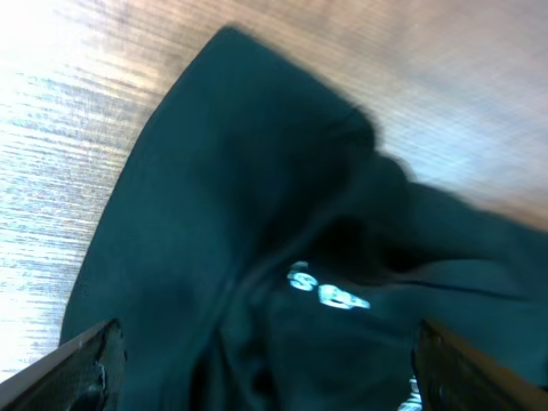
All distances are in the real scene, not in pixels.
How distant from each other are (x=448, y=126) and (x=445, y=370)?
0.15 m

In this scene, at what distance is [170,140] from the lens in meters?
0.15

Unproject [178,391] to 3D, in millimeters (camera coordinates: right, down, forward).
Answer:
(-43, 84, 167)

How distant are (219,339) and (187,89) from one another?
10.9 centimetres

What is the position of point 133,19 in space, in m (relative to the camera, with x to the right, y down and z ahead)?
(-0.052, -0.068, 0.135)

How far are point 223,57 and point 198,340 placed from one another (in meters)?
0.12

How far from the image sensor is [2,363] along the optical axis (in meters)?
0.15

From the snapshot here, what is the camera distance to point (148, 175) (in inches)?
5.88

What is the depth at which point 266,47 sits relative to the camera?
0.15 metres

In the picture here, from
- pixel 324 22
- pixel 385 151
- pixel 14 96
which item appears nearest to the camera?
pixel 14 96

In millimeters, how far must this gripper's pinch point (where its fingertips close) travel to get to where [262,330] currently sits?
80

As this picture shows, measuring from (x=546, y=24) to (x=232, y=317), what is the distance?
22.4 cm

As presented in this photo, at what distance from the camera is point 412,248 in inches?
7.50

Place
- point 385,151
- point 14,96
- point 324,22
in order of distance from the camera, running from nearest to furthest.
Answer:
point 14,96 < point 324,22 < point 385,151

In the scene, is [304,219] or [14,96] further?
[304,219]

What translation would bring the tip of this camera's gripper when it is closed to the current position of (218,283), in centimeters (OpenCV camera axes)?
(-2.3, 0.1, 7.0)

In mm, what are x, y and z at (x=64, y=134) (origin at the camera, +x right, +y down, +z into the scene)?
(-78, -27, 137)

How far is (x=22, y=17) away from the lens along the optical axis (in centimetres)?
12.4

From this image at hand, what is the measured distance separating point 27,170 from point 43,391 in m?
0.10

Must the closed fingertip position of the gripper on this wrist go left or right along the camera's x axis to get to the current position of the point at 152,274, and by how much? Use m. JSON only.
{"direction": "left", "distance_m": 0.050}

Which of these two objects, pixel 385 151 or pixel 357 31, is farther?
pixel 385 151

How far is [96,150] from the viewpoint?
142mm

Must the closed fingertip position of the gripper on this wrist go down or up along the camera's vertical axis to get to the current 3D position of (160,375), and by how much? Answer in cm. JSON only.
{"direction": "down", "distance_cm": 4.1}

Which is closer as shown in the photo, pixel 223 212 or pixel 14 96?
pixel 14 96

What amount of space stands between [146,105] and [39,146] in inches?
1.64

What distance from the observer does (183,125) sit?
149 millimetres

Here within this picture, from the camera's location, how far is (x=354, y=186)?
17.1 cm
